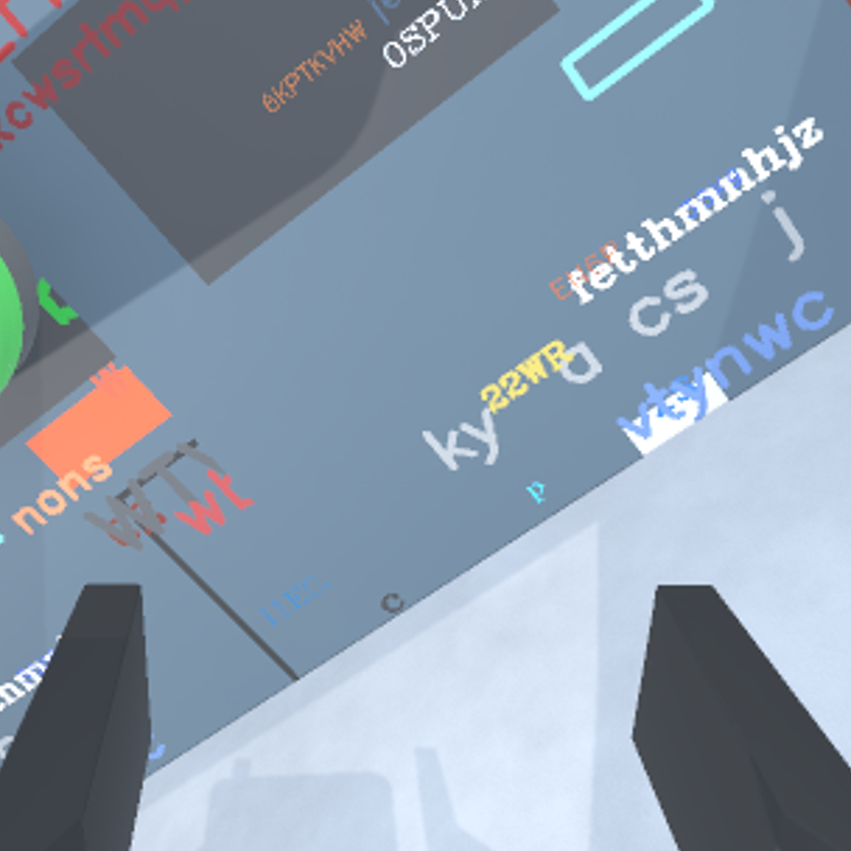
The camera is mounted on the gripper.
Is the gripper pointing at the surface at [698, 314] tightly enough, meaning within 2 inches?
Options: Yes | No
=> No
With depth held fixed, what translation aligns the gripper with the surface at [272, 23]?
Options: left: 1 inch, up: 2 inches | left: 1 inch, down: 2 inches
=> left: 1 inch, up: 2 inches
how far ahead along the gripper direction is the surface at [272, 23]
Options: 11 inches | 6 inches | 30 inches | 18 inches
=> 6 inches
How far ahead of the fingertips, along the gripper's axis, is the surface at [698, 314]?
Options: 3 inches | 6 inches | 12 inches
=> 6 inches
